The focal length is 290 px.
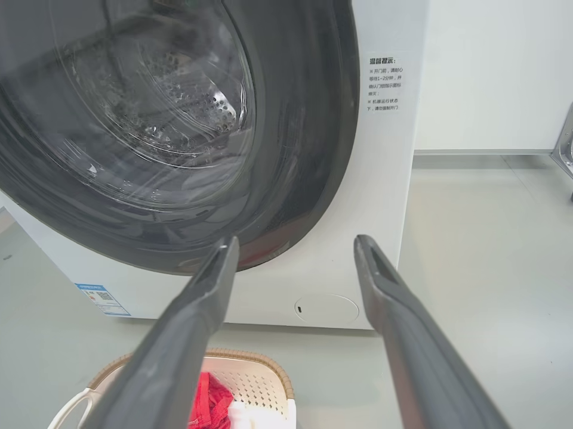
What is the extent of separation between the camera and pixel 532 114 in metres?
0.75

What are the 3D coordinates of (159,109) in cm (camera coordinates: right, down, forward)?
(-15.5, -12.9, 36.3)

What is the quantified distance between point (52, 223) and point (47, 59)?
0.20 meters

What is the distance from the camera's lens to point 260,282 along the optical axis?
455 mm

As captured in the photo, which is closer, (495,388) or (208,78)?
(208,78)

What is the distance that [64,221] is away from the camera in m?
0.40

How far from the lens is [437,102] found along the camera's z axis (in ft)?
2.56

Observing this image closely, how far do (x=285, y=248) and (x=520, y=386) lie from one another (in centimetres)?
44.1

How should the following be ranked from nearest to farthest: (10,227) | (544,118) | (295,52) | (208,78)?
(295,52), (208,78), (544,118), (10,227)

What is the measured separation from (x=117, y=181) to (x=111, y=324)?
41.0 centimetres

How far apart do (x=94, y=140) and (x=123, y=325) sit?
0.43 meters

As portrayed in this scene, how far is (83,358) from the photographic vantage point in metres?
0.59

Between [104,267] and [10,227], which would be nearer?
[104,267]

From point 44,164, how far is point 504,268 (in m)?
0.82

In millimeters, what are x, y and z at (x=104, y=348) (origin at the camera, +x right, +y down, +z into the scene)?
(-366, 271, 600)

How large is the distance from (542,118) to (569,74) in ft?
0.40

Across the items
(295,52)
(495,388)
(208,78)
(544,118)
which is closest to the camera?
(295,52)

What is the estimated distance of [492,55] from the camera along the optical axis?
68.1cm

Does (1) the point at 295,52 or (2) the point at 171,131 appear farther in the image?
(2) the point at 171,131

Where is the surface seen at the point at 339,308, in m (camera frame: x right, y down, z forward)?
(0.087, 0.153, 0.471)

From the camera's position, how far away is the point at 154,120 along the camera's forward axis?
0.37 m

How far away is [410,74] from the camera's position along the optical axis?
242 mm

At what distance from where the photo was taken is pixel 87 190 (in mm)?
384
